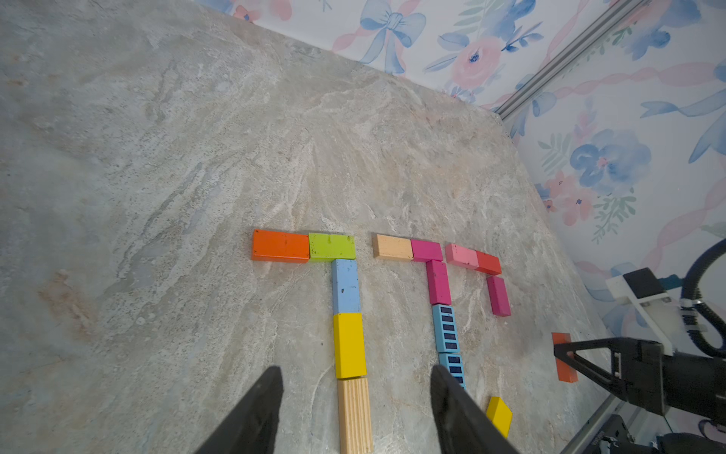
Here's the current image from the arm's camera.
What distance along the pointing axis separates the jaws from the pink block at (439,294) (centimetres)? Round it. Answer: 23 centimetres or so.
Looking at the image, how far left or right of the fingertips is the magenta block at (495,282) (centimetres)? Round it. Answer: 24 centimetres to the right.
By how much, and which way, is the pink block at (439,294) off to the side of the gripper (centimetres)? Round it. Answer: Roughly 12 centimetres to the right for the pink block at (439,294).
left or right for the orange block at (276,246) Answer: Hmm, left.
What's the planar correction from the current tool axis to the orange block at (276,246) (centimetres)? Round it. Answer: To center the orange block at (276,246) on the tool axis, the gripper moves 9 centimetres to the left and 5 centimetres down.
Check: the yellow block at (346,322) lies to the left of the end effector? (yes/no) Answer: Yes
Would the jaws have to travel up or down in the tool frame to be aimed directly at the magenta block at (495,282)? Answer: To aim directly at the magenta block at (495,282), the end effector must shift, in its own frame, down.
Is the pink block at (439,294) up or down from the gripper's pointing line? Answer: In the end effector's frame, pointing straight at the pink block at (439,294) requires the gripper to move down.
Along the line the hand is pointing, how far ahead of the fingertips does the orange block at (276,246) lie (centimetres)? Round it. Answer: Approx. 18 centimetres.
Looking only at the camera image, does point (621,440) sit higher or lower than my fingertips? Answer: Point (621,440) is lower in the camera image.
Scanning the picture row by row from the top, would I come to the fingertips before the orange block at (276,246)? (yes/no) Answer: No.
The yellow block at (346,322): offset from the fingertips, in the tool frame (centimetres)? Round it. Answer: In the end effector's own frame, reaching the yellow block at (346,322) takes a move of 1 centimetre to the left, 13 centimetres down and 15 centimetres forward.
